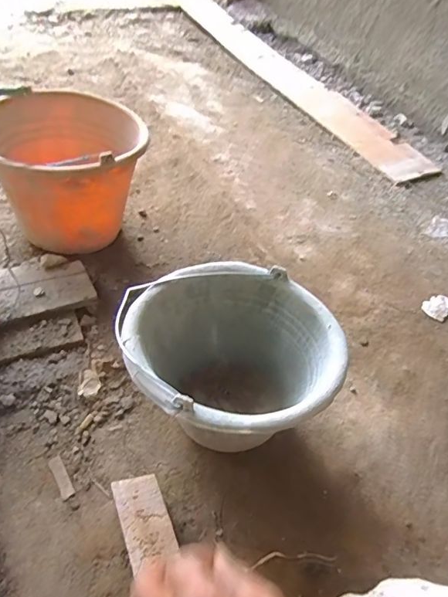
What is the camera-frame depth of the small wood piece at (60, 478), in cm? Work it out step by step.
Edge pixels: (52, 457), (69, 499)
Actual size across the view ≈ 5.9 cm
Apparent size = sqrt((69 - 52)^2 + (499 - 457)^2) = 45 px
Focal length ≈ 450 px
Depth = focal length * actual size / apparent size = 450 * 5.9 / 45 = 59.0 cm
